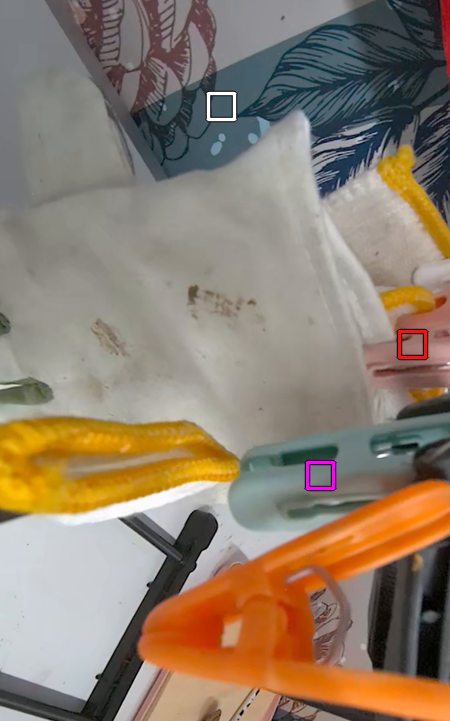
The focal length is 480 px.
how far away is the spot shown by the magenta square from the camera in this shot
3.6 inches
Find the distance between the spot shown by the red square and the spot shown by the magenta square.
2.5 inches
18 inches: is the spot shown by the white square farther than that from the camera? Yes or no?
Yes
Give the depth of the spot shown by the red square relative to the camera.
5.4 inches
